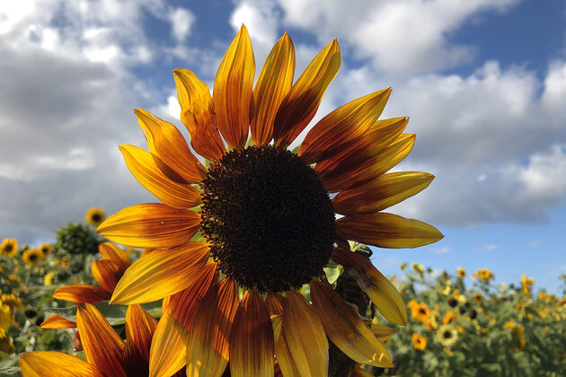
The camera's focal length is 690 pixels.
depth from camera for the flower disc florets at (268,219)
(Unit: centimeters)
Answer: I'd estimate 30 centimeters.
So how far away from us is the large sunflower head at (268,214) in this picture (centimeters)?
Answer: Roughly 30 centimeters from the viewpoint.
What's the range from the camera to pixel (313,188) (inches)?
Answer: 13 inches.
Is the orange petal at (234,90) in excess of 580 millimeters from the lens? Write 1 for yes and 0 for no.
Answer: 0
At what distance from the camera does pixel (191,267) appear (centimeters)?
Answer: I'd say 30 centimeters.
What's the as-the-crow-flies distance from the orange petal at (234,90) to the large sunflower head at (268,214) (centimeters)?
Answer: That's roughly 6 centimeters.
